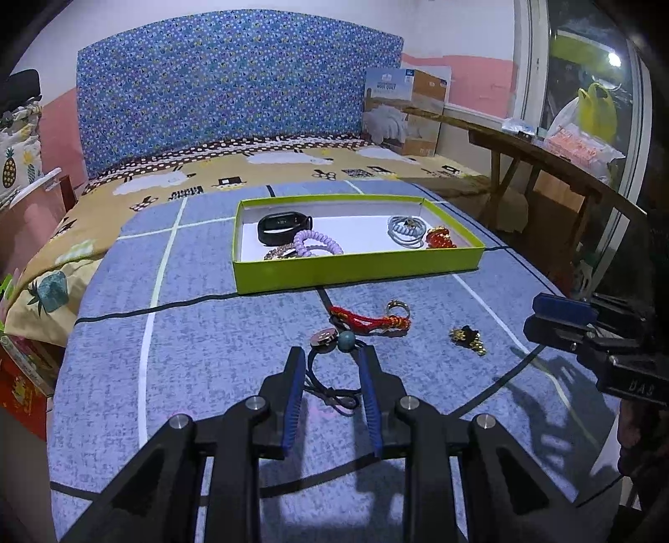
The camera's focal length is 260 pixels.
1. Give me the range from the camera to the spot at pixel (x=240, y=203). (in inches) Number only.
11.9
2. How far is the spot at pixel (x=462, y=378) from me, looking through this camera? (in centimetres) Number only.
16.8
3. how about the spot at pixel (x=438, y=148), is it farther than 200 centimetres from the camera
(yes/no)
No.
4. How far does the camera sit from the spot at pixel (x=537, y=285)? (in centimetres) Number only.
27.7
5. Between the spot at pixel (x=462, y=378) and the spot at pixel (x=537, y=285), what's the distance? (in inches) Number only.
9.1
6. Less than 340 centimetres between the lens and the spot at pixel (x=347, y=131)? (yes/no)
Yes.
